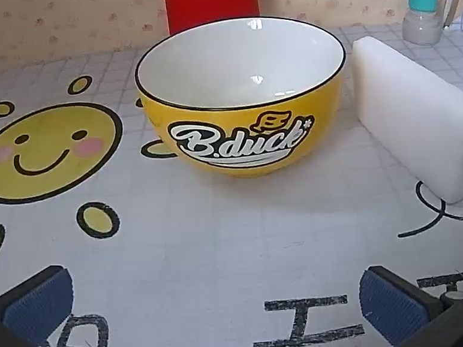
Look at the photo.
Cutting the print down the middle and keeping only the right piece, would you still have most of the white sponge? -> yes
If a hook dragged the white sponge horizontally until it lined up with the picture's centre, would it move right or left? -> left
